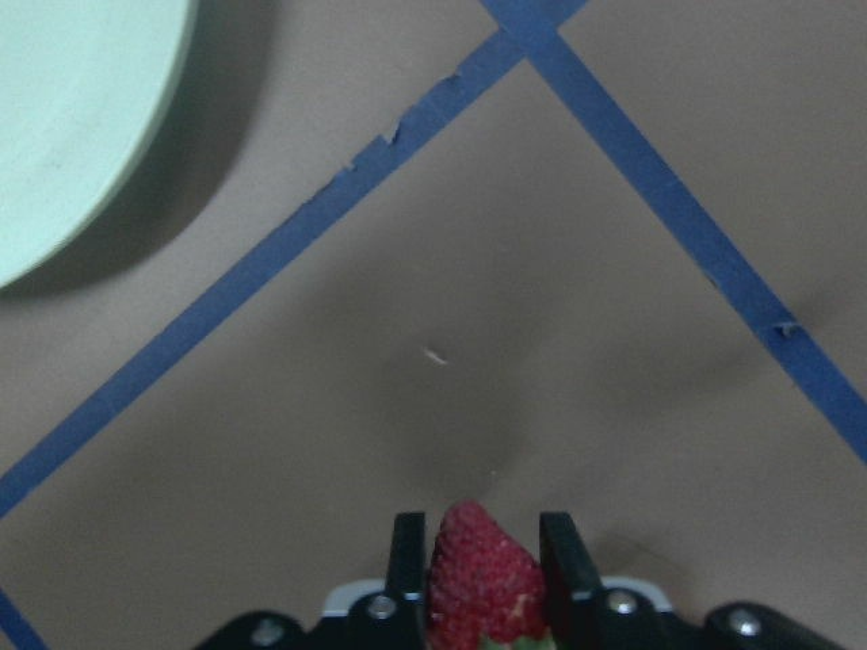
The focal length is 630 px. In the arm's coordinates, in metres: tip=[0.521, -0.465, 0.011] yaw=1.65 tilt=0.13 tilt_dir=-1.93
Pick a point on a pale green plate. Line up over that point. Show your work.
Pale green plate: at (88, 67)
Where the gripper would land: (483, 553)
Error right in the image ≈ -0.100 m
Error up in the image ≈ 0.128 m
Image right, in the arm's axes = (cos(yaw), sin(yaw)) = (cos(1.65), sin(1.65)) = (-0.079, 0.997)
Image up, in the arm's axes = (-sin(yaw), cos(yaw)) = (-0.997, -0.079)
Move = error right × image right + error up × image up = -0.100 × (-0.079, 0.997) + 0.128 × (-0.997, -0.079) = (-0.120, -0.110) m
Target = tip + move = (0.521, -0.465) + (-0.120, -0.110) = (0.401, -0.575) m
Length of the move = √((-0.120)² + (-0.110)²) = 0.163 m
Lined up to begin with (within 0.02 m)? 0.163 ≥ 0.02, so no
